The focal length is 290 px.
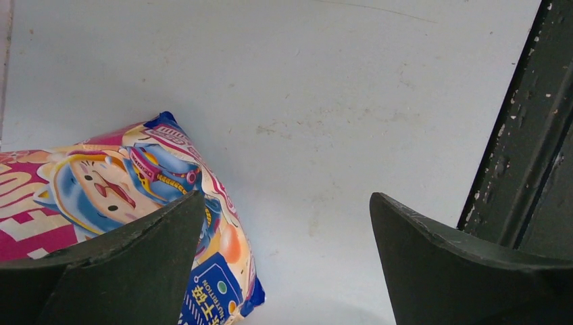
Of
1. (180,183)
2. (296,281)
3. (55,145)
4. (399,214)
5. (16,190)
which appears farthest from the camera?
(55,145)

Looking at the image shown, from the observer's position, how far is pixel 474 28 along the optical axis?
0.322 metres

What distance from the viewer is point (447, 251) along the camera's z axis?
0.076 meters

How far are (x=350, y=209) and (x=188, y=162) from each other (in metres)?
0.207

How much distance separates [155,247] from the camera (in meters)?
0.096

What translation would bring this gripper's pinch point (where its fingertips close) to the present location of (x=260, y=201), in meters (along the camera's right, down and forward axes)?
(-0.036, 0.035, 0.249)

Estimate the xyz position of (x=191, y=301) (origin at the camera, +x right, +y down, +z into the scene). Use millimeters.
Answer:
(-74, 106, 222)

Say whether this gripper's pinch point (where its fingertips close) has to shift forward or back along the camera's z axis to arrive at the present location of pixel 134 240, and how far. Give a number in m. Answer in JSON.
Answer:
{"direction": "back", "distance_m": 0.064}

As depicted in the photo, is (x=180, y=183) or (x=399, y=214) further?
(x=180, y=183)

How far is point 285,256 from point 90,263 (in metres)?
0.352

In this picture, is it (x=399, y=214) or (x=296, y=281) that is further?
(x=296, y=281)

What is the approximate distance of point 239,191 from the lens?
404mm

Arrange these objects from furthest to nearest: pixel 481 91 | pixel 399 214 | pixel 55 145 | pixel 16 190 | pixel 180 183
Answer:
pixel 55 145
pixel 481 91
pixel 180 183
pixel 16 190
pixel 399 214

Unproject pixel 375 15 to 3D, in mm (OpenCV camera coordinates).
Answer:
(103, -175, 343)

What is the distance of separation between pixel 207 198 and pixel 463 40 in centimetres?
33.1

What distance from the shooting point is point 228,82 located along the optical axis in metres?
0.389

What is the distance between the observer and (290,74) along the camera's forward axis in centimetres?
37.1

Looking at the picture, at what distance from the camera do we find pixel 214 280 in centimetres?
25.4

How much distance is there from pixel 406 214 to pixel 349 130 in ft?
0.867

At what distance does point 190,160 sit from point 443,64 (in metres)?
0.304

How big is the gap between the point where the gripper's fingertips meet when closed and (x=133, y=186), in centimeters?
14.6

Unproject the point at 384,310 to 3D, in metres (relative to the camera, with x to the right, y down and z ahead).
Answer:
(0.126, 0.193, 0.379)

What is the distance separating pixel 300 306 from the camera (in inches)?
15.86

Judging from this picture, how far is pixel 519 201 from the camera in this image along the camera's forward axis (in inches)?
12.93

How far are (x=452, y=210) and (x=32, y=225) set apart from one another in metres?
0.385

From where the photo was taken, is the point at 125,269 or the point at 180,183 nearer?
the point at 125,269

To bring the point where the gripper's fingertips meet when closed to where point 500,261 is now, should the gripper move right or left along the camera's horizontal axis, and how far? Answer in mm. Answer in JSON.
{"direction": "right", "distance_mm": 49}
